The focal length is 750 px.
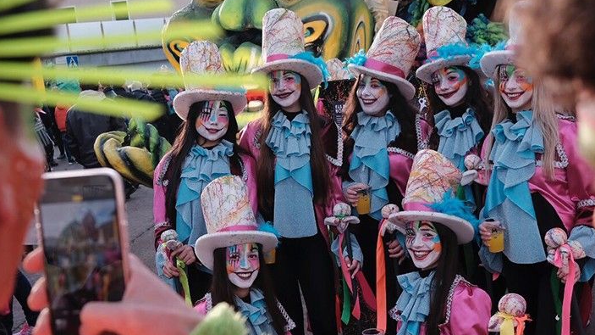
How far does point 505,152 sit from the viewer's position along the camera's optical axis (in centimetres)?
392

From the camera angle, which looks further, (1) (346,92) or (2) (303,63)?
(1) (346,92)

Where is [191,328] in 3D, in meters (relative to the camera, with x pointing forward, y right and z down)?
(1.29, -0.18, 0.28)

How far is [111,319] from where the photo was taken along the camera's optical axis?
129cm

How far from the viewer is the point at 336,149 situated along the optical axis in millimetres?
5109

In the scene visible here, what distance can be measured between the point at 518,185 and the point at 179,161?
2010mm

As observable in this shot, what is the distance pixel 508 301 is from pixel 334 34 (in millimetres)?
6015

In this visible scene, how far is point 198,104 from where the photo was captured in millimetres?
4669

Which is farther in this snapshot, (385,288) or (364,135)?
(364,135)

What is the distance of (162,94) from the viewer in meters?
12.3

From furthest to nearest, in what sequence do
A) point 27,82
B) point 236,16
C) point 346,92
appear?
1. point 236,16
2. point 346,92
3. point 27,82

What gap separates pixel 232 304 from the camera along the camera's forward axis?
367cm

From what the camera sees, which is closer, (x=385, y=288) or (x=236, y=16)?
(x=385, y=288)

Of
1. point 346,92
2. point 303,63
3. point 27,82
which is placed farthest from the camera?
point 346,92

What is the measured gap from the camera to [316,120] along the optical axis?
4.74 metres

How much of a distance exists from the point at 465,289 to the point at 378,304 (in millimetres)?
713

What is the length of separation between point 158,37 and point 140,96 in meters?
11.3

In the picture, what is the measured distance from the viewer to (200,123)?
465 centimetres

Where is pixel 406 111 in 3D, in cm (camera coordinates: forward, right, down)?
(510, 75, -38)

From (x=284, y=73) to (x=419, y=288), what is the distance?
1.89 meters

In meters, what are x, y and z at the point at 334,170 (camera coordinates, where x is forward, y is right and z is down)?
(4.92, 0.25, 0.02)

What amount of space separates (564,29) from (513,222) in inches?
122

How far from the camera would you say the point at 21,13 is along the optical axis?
0.94 m
